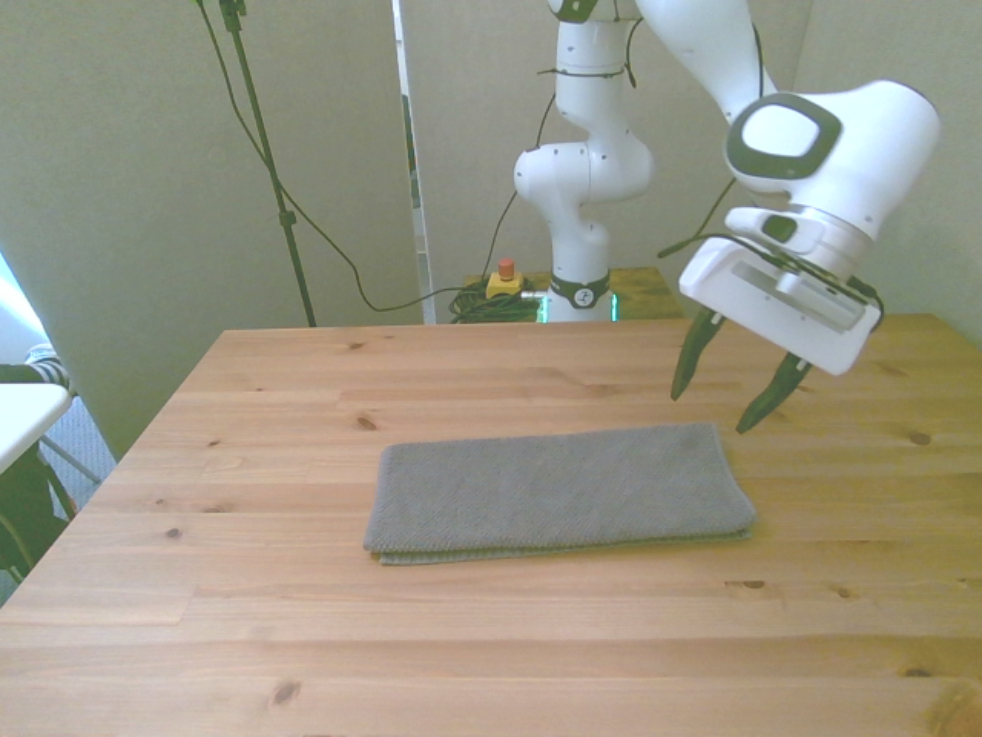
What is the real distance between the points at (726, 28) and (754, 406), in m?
0.430
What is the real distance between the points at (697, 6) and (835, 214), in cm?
29.7
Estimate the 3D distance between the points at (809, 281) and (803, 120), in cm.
15.0
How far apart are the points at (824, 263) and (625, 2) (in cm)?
49.3
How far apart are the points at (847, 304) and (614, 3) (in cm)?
51.9
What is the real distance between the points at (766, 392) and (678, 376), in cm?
9.4
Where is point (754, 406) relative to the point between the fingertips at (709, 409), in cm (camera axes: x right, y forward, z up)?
4.7, -0.1, 0.3
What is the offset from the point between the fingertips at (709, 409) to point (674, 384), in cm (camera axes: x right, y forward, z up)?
-4.0, -0.6, 2.7
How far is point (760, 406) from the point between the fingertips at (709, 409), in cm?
5.1
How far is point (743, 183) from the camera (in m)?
0.618
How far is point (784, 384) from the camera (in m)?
0.621
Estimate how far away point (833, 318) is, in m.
0.598
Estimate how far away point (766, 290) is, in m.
0.585
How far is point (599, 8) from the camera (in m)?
0.812
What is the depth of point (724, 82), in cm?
72.1
